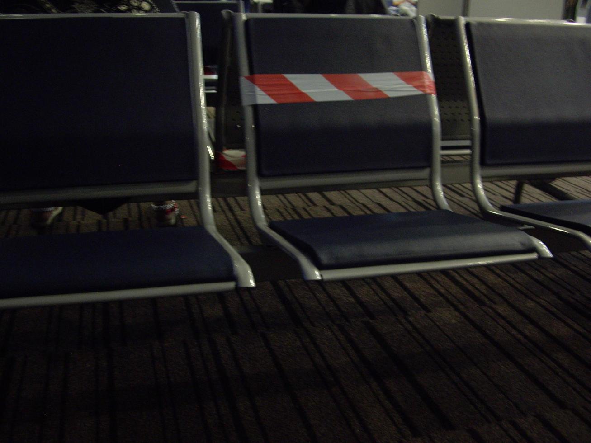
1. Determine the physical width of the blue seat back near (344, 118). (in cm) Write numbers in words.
fifty-one centimetres
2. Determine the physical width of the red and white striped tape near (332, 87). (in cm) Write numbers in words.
seven centimetres
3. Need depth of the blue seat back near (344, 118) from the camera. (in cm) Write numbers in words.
two hundred forty-three centimetres
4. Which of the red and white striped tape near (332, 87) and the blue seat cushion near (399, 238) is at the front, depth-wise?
the blue seat cushion
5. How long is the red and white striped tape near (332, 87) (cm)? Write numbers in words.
fifty centimetres
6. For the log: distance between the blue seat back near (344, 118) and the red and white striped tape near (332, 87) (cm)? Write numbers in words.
nine centimetres
